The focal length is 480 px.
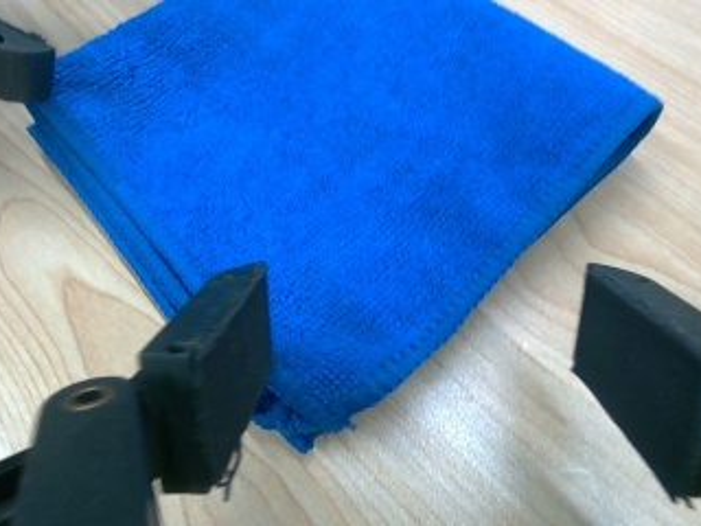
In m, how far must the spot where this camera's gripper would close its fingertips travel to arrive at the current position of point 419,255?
0.017

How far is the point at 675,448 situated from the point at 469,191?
0.081 meters

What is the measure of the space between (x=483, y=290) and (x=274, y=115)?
0.287 feet

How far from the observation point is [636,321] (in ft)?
0.242

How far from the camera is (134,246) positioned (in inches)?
5.66

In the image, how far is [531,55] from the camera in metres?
0.145

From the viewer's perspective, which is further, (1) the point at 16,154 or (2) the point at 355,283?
(1) the point at 16,154

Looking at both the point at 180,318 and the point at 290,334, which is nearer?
the point at 180,318

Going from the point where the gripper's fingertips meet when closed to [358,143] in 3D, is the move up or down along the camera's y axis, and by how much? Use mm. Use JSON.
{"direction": "up", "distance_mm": 43}

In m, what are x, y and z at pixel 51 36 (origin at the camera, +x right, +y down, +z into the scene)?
(-0.127, -0.096, 0.210)

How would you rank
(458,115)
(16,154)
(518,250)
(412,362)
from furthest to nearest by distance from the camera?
(16,154)
(458,115)
(518,250)
(412,362)

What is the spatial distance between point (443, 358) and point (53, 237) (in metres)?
0.127

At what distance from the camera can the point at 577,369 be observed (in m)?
0.092

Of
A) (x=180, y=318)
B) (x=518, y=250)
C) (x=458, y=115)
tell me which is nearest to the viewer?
(x=180, y=318)

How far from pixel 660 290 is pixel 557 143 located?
2.50 inches

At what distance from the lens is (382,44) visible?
0.525 feet

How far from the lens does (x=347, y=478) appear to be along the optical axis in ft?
0.375

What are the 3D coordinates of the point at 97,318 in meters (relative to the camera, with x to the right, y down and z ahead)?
(-0.072, 0.016, 0.141)

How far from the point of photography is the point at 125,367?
0.133m

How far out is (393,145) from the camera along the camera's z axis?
0.144 meters

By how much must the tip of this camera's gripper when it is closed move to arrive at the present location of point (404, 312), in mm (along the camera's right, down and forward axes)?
(-3, 6, 8)

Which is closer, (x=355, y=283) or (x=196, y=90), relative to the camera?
(x=355, y=283)

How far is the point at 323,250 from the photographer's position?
0.431 feet

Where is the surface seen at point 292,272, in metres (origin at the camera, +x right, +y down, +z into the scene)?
(-0.015, 0.003, 0.125)

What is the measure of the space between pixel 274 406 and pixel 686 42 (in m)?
0.201

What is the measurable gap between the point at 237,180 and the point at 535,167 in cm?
8.7

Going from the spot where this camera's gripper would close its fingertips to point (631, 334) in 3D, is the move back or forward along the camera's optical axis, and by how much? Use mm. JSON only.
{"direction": "back", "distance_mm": 37}
